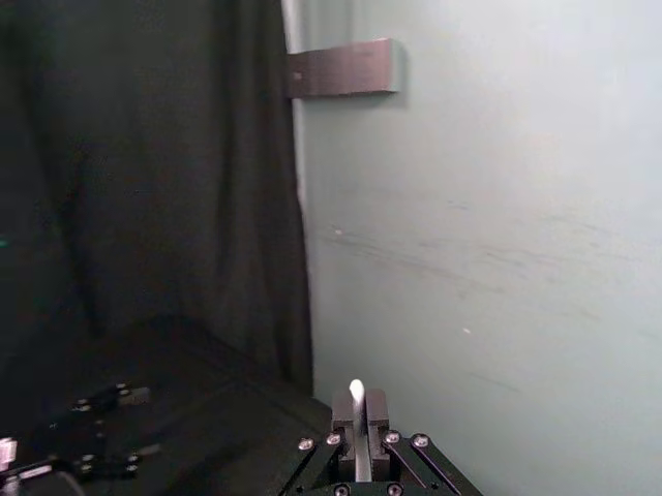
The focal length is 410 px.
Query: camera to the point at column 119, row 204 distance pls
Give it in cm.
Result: 81.7
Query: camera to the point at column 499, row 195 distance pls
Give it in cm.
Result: 67.8
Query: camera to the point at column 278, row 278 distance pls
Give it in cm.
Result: 100.5
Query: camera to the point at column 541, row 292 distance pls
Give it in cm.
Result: 67.2
